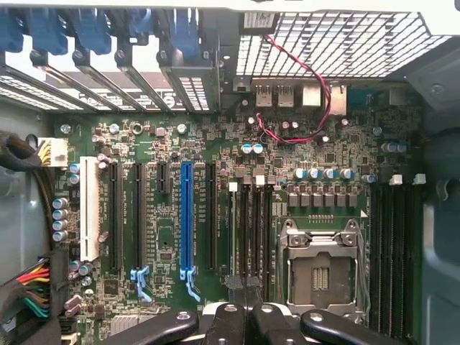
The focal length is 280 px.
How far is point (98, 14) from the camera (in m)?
0.120
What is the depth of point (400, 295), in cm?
24.6
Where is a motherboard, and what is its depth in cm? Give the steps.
Pixel: (182, 208)
Opposite edges: (54, 229), (371, 206)
Size in pixels = √((371 − 54)² + (229 − 206)²) = 318 px
Actual size ≈ 27.2 cm
Depth = focal length × actual size / size in pixels = 280 × 27.2 / 318 = 23.9 cm
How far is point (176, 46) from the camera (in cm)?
12.7
